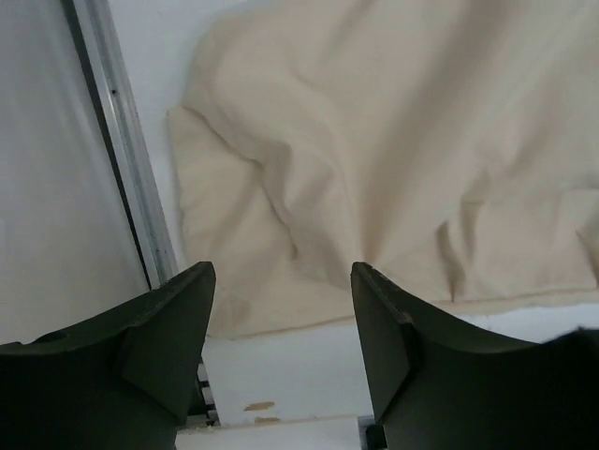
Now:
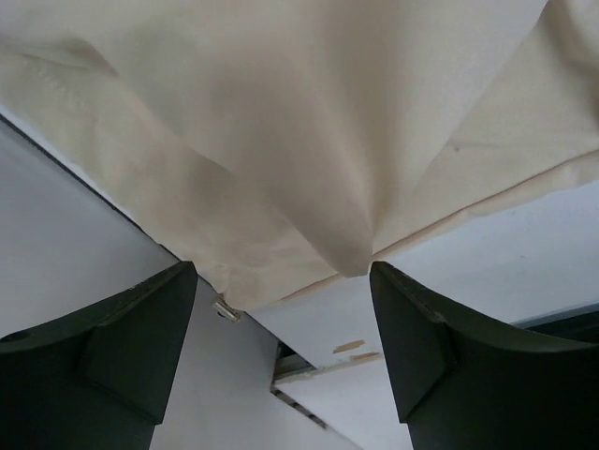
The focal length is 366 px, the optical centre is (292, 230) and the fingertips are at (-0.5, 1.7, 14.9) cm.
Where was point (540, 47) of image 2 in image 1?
[434, 243]
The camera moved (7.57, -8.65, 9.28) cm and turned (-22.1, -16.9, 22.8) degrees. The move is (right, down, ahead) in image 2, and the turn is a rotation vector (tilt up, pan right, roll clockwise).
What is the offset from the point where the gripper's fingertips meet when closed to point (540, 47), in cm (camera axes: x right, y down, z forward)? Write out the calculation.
In image 1: (434, 243)
Lens distortion: small
With the camera's turn undone = (434, 243) rotated by (22.1, 16.9, -22.8) degrees = (561, -16)
Disparity in y = -16 − 47 = -63 px
Pixels from centre = -16 − 230 = -246 px
Depth = (focal length × move down − pixels from centre × move ahead) / disparity = (366 × (-8.65) − (-246) × 9.28) / (-63) = (-3165.9 − (-2282.88)) / (-63) = -883.02 / (-63) = 14.0 cm
Right of the camera ≈ 9.6 cm
Down from the camera ≈ -7.0 cm
From the fingertips = (right, down, depth) − fingertips = (9.6, -7.0, 14.0) − (-0.5, 1.7, 14.9) = (10.1, -8.7, -0.9) cm
Between the fingers? no
